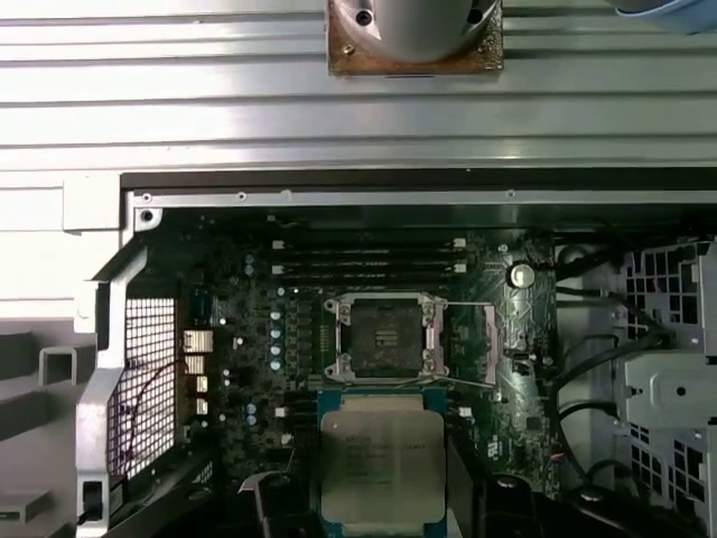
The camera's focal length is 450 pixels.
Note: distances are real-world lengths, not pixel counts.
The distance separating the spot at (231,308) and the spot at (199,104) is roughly 7.5 inches.
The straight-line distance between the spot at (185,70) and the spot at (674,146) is 17.8 inches.
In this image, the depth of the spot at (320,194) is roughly 8.9 inches.
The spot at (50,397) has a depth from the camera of 15.3 inches.
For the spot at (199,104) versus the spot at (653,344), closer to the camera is the spot at (653,344).
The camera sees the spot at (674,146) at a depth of 15.6 inches.
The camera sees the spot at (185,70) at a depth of 16.0 inches.
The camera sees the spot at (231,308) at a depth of 14.7 inches.
